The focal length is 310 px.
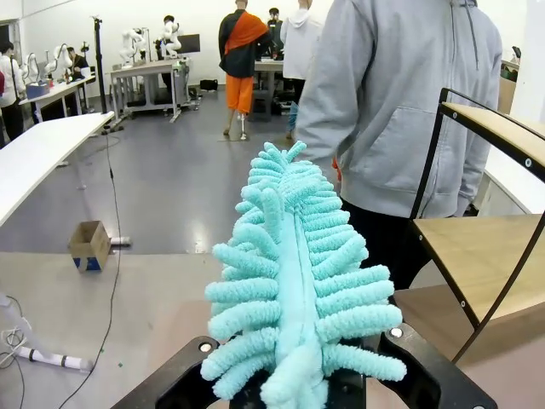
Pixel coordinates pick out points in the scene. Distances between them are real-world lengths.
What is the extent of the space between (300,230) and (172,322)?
1.299ft

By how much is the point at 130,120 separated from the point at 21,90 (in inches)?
72.92

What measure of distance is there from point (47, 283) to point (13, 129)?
2.88 metres

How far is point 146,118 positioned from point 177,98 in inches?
22.83

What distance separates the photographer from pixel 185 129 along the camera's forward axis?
156.30 inches

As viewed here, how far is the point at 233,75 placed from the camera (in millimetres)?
3247

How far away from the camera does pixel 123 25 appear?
4.41 meters

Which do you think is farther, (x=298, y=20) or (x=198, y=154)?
(x=198, y=154)

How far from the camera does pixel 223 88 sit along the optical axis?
615.1cm

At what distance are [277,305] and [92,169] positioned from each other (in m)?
3.48

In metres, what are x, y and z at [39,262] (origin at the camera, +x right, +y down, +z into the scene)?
(-1.657, 0.374, 1.738)

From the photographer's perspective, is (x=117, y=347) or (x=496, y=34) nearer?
(x=496, y=34)

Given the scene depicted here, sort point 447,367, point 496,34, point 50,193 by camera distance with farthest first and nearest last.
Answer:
1. point 50,193
2. point 496,34
3. point 447,367

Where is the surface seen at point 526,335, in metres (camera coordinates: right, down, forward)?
(0.467, 0.231, 0.393)

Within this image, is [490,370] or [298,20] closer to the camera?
[490,370]

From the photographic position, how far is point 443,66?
517 mm

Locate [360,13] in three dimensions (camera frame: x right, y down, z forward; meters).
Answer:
(0.171, -0.379, 0.498)

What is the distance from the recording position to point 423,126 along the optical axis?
1.896 feet

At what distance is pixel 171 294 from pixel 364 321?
171.0cm

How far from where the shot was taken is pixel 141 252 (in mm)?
1915

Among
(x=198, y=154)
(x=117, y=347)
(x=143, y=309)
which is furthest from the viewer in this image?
(x=198, y=154)

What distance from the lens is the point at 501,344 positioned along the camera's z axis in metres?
0.39

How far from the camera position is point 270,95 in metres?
4.36
